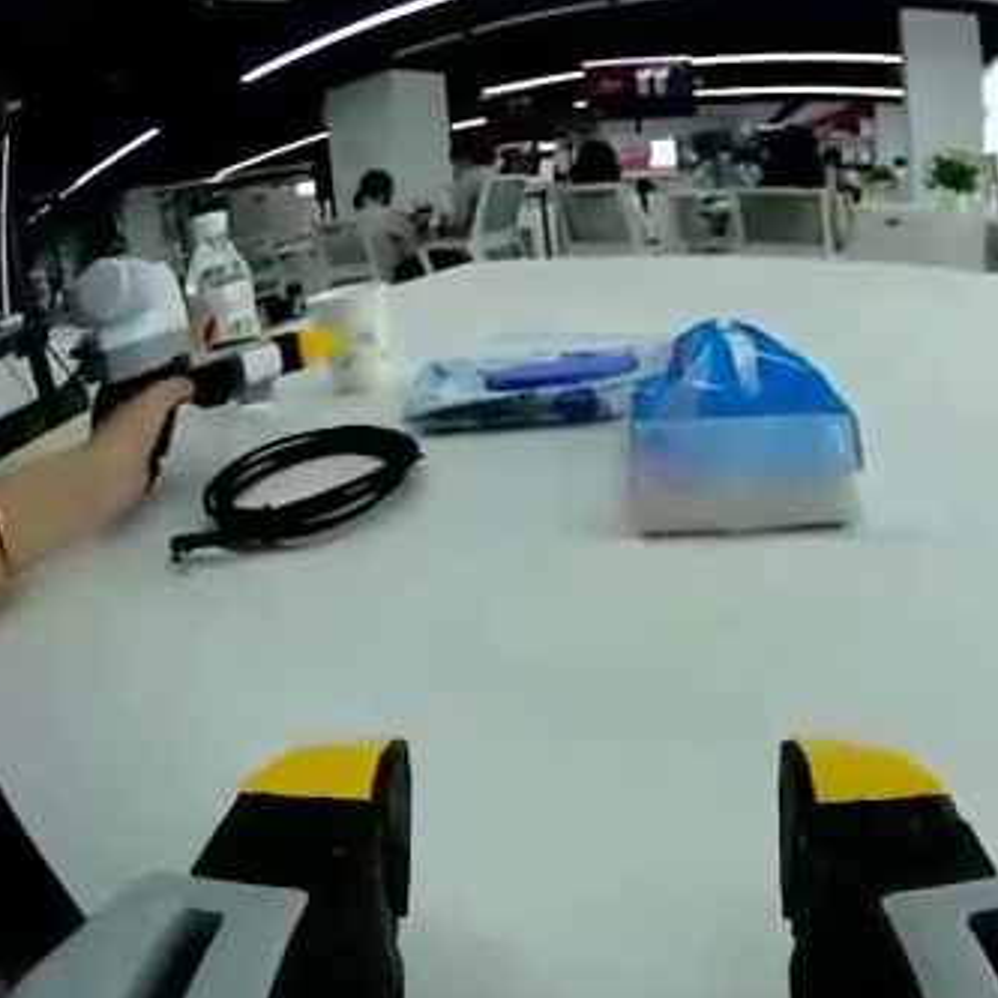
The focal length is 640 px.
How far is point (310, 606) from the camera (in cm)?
25.0
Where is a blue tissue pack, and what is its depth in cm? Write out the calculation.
Pixel: (747, 445)
Opposite edges: (630, 427), (858, 427)
Span in the image = 858 − 630 = 228 px
Real span ≈ 10.1 cm
Distance from the camera = focal length × real span ÷ span in the image = 640 × 10.1 ÷ 228 = 28.4 cm
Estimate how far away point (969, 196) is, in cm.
292.4
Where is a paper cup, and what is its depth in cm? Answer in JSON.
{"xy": [355, 310], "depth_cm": 51.3}
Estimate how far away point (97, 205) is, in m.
4.27
